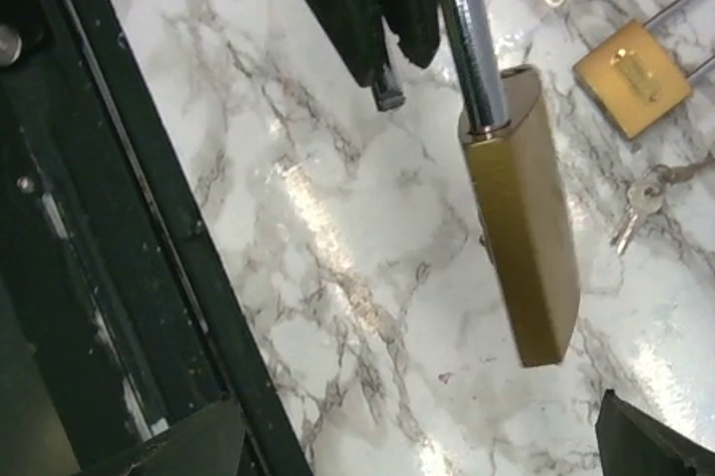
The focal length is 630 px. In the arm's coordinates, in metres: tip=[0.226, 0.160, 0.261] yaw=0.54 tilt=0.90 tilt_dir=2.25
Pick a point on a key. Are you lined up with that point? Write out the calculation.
Key: at (648, 193)
Spot straight below the gripper: (503, 370)
Gap right in the picture ≈ 0.089 m
Gap up in the picture ≈ 0.108 m
Picture right, in the arm's axes = (cos(yaw), sin(yaw)) = (cos(0.54), sin(0.54)) = (0.858, 0.514)
Picture up, in the arm's axes = (-sin(yaw), cos(yaw)) = (-0.514, 0.858)
Move = gap right × picture right + gap up × picture up = 0.089 × (0.858, 0.514) + 0.108 × (-0.514, 0.858) = (0.021, 0.138) m
Goal = tip + move = (0.226, 0.160) + (0.021, 0.138) = (0.247, 0.298) m
Distance to move = √(0.021² + 0.138²) = 0.140 m
Lined up (within 0.02 m)? 0.140 ≥ 0.02, so no
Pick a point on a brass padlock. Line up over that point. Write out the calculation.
Brass padlock: at (629, 74)
Spot straight below the gripper: (503, 370)
Gap right in the picture ≈ 0.077 m
Gap up in the picture ≈ 0.175 m
Picture right, in the arm's axes = (cos(yaw), sin(yaw)) = (cos(0.54), sin(0.54)) = (0.858, 0.514)
Picture up, in the arm's axes = (-sin(yaw), cos(yaw)) = (-0.514, 0.858)
Move = gap right × picture right + gap up × picture up = 0.077 × (0.858, 0.514) + 0.175 × (-0.514, 0.858) = (-0.024, 0.190) m
Goal = tip + move = (0.226, 0.160) + (-0.024, 0.190) = (0.202, 0.350) m
Distance to move = √((-0.024)² + 0.190²) = 0.192 m
Lined up before moving (within 0.02 m)? 0.192 ≥ 0.02, so no
